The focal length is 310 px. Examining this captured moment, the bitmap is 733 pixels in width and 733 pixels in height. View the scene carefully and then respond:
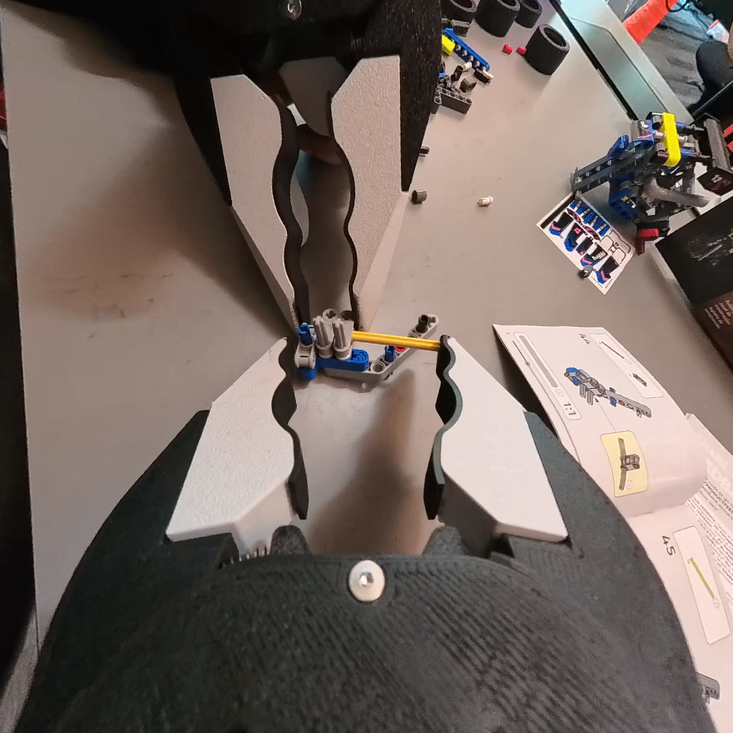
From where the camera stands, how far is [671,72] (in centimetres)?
266.5

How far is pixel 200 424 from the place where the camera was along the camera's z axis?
0.084m

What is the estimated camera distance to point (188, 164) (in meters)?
0.172

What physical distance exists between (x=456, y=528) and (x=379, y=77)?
0.468 ft

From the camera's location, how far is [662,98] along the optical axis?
44.0 cm

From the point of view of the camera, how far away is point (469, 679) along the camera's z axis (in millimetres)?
40

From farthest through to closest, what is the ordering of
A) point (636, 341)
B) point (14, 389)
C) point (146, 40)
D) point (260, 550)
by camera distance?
point (636, 341), point (146, 40), point (14, 389), point (260, 550)

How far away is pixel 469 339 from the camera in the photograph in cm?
19.2

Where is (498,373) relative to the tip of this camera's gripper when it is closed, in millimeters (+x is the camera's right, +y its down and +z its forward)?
(81, 19, 37)

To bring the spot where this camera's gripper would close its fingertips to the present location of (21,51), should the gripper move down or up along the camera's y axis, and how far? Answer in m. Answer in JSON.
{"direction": "up", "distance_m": 0.152}

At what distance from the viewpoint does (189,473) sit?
0.233 feet

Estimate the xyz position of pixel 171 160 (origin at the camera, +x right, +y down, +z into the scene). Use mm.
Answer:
(-107, -114, 169)

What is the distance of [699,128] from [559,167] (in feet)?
0.305

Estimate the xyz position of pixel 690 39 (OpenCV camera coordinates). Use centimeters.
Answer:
(327.0, -329.3, 310.1)

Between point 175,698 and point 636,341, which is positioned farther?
point 636,341

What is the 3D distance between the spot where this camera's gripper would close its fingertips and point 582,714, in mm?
131

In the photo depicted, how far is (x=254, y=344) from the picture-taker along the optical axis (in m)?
0.150

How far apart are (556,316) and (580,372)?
5.1 cm

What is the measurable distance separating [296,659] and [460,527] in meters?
0.042

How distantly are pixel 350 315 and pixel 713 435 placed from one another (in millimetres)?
291

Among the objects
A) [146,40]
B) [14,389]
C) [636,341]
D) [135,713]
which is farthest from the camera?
[636,341]

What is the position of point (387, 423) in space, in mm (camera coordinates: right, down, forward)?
(11, 29, 157)

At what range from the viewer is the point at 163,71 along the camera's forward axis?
0.187m

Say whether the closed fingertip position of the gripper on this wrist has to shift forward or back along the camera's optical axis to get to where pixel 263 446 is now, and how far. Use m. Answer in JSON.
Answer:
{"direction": "back", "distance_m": 0.075}

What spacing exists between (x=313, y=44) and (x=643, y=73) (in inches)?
24.63

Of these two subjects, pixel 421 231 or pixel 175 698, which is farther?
pixel 421 231

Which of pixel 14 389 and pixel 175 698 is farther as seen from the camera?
pixel 14 389
